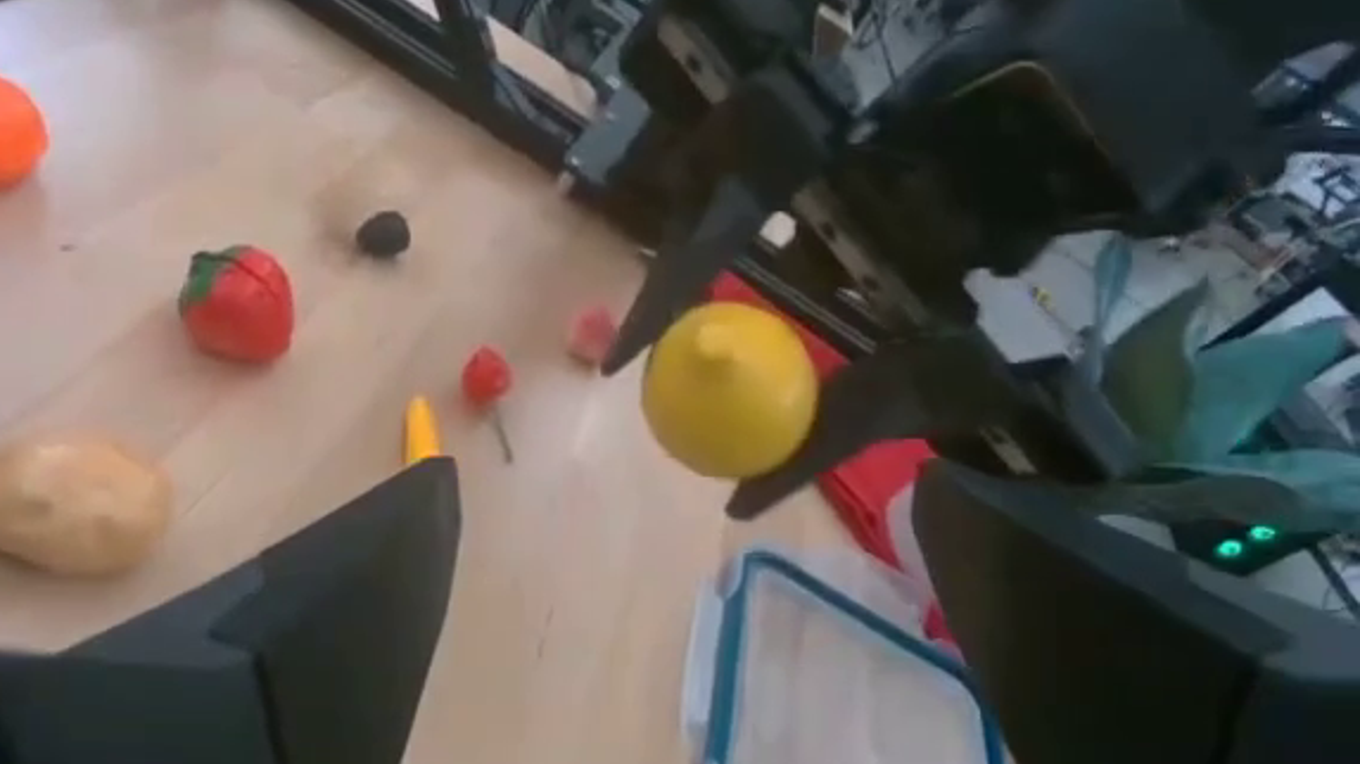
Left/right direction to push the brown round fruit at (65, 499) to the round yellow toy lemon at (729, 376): right.
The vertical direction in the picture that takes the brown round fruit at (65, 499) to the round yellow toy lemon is up.
